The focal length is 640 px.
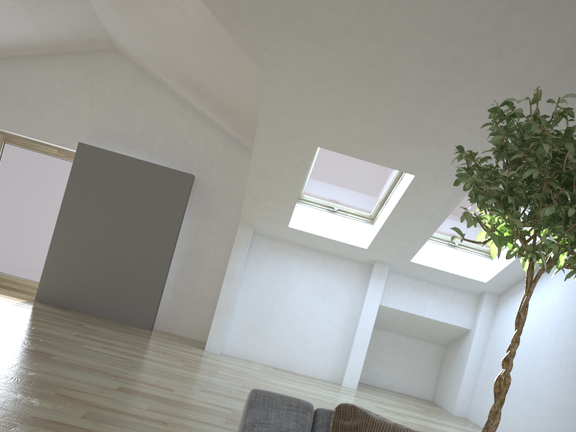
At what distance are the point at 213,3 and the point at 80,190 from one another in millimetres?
4559

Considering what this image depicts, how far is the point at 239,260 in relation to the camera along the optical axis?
27.1 ft

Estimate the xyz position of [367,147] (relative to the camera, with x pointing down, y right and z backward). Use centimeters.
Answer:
(-66, 77, -629)

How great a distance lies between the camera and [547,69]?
4906 millimetres

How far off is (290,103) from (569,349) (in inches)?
146

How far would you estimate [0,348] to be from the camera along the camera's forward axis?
16.1ft

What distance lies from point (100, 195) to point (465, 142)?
5197mm

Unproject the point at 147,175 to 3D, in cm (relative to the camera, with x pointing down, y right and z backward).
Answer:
(-54, -193, -899)

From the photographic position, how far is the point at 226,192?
9.35m

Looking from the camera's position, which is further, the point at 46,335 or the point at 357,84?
the point at 46,335

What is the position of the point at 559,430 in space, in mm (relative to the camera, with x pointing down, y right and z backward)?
(2110, 2677, -5975)

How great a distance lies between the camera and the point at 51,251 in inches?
347

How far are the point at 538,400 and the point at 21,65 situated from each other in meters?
8.09

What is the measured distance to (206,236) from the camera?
365 inches

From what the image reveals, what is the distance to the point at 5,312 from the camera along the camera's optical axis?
6.92 m

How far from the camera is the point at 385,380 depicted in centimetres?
919

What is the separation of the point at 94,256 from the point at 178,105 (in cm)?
246

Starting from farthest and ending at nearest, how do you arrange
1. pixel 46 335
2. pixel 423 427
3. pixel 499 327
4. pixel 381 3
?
pixel 499 327 → pixel 423 427 → pixel 46 335 → pixel 381 3

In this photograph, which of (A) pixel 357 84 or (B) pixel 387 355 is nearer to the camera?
(A) pixel 357 84

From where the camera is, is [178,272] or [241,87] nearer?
[241,87]

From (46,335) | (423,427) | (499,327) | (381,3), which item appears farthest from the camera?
(499,327)

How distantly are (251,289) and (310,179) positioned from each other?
1716 millimetres

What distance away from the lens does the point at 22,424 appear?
317cm
